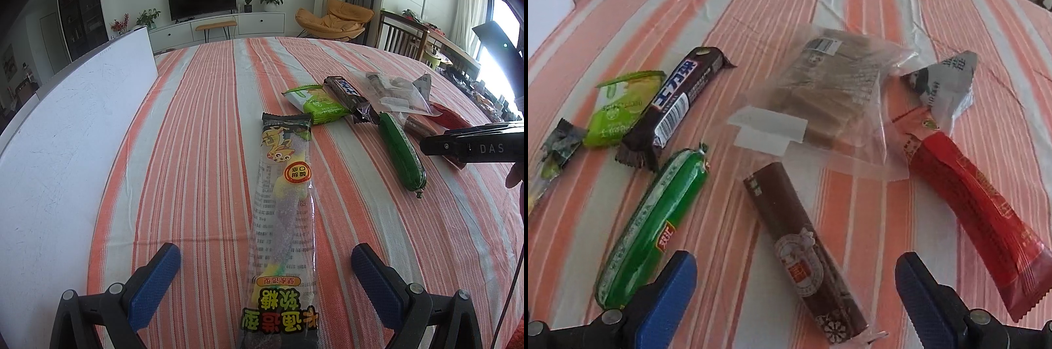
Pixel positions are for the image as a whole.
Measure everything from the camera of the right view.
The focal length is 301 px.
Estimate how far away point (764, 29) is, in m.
0.224
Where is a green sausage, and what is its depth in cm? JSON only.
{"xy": [653, 223], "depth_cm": 12.6}
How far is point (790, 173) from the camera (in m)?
0.162
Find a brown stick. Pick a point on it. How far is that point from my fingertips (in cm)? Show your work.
Where the fingertips would meet: at (797, 257), depth ≈ 12.9 cm
Brown stick: at (804, 246), depth ≈ 12.5 cm
Ahead = object depth - fingertip depth = 12.5 - 12.9 = -0.4 cm
Right of the fingertips ≈ 0.3 cm
Down from the fingertips ≈ -0.6 cm
Total distance = √(ahead² + right² + down²) = √((-0.4)² + 0.3² + (-0.6)²) = 0.8 cm
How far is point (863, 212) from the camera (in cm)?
15.1
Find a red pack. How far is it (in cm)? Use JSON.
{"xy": [974, 203], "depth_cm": 12.4}
